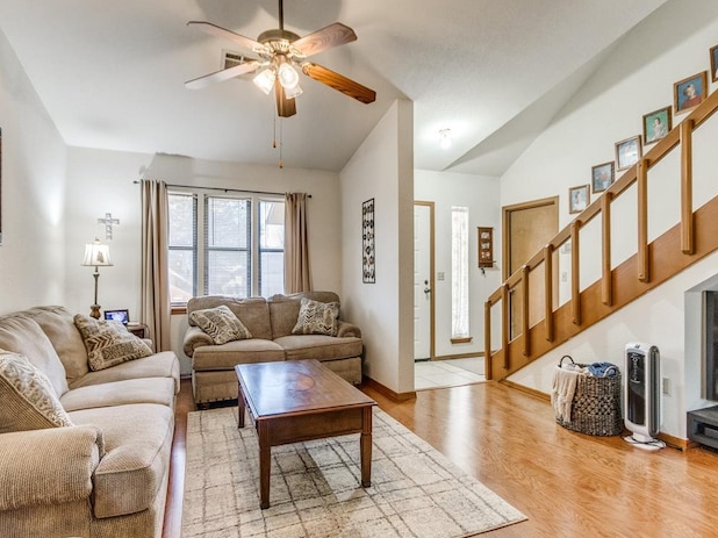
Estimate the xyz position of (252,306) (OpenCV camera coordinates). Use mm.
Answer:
(-1221, 427, 4517)

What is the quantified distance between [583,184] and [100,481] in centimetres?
503

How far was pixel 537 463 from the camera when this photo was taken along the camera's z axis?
97.9 inches

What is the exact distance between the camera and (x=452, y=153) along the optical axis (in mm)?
4974

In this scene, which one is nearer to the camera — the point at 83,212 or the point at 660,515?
the point at 660,515

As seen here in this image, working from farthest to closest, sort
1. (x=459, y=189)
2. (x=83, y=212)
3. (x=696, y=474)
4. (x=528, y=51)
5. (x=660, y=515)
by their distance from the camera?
(x=459, y=189), (x=83, y=212), (x=528, y=51), (x=696, y=474), (x=660, y=515)

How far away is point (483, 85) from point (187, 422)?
3921 mm

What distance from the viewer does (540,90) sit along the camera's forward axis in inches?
145

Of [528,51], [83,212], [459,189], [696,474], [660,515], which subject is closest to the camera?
[660,515]

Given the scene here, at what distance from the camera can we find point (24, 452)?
135cm

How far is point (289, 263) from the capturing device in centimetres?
500

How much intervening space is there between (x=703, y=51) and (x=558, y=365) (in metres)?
3.06

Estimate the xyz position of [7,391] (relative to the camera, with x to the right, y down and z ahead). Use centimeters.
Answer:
(-133, 46, 148)

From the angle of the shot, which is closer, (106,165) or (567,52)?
(567,52)

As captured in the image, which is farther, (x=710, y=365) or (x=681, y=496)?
(x=710, y=365)

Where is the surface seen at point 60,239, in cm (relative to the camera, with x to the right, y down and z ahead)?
(-303, -30, 400)

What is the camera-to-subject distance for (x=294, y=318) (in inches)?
182

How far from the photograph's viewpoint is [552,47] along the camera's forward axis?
314 cm

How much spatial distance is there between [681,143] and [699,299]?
3.58 feet

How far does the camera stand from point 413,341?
3796 mm

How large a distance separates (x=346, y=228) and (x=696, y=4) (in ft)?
13.1

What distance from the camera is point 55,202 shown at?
3.73 meters

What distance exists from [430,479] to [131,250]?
12.9 feet
